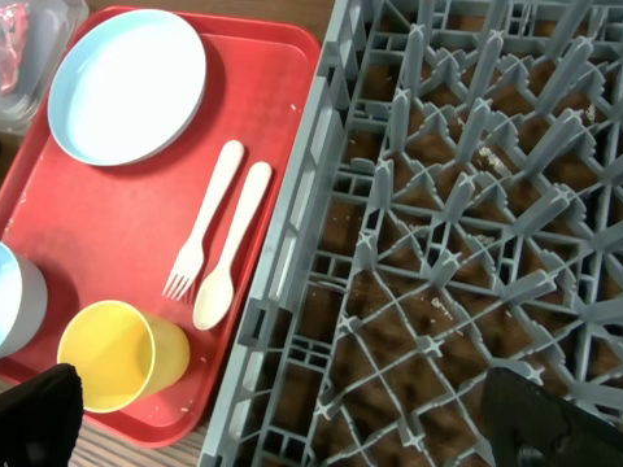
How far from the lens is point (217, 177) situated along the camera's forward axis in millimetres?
388

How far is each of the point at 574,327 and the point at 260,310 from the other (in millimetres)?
220

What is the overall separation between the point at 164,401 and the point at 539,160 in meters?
0.357

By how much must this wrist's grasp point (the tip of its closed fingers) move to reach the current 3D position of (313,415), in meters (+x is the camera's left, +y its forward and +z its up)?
(-0.008, 0.218, -0.101)

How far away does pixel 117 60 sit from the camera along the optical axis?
451mm

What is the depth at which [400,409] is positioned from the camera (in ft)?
1.030

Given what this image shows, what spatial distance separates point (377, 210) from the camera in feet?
1.157

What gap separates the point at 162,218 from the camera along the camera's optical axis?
1.295 feet

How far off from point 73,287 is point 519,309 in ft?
1.276

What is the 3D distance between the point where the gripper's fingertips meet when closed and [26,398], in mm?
50

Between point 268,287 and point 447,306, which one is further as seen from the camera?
point 447,306

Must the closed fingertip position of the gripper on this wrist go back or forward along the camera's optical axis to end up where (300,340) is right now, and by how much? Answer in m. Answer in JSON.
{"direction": "forward", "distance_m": 0.240}

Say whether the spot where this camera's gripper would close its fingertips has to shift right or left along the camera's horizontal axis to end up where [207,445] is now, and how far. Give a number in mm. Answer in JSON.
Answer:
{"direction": "left", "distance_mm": 54}

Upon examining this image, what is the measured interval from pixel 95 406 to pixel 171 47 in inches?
13.98

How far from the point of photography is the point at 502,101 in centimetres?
36.5

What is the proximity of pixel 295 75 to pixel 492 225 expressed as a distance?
22.9cm

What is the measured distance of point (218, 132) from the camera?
409 mm

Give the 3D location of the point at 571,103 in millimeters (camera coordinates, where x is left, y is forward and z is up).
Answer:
(-210, 355, 106)

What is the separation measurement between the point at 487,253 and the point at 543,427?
0.858 feet

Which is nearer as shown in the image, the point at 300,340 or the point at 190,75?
the point at 300,340

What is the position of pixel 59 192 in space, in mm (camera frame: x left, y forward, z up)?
(266, 423, 43)

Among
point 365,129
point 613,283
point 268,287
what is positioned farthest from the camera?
point 365,129

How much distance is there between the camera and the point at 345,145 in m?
0.370

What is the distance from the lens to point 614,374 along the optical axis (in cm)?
29.6

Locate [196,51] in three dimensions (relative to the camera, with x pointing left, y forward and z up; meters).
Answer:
(0.117, 0.417, 0.185)

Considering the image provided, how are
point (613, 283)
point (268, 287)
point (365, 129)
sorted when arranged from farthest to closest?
1. point (365, 129)
2. point (613, 283)
3. point (268, 287)
